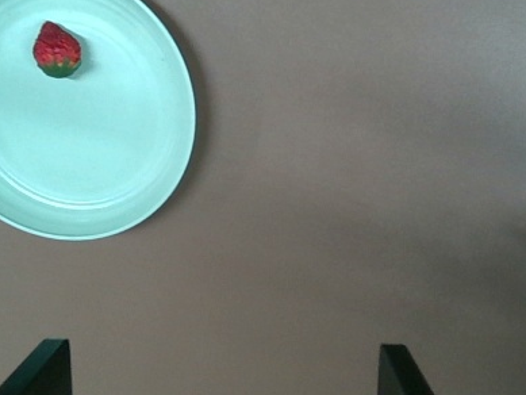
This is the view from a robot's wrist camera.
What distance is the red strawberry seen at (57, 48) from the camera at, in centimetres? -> That's 35.1 centimetres.
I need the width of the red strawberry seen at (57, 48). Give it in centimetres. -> 3.1 centimetres
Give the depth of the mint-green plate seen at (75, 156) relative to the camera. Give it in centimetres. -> Roughly 40.1 centimetres.
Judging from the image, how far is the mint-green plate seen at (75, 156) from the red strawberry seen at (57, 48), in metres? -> Straight line: 0.087 metres.
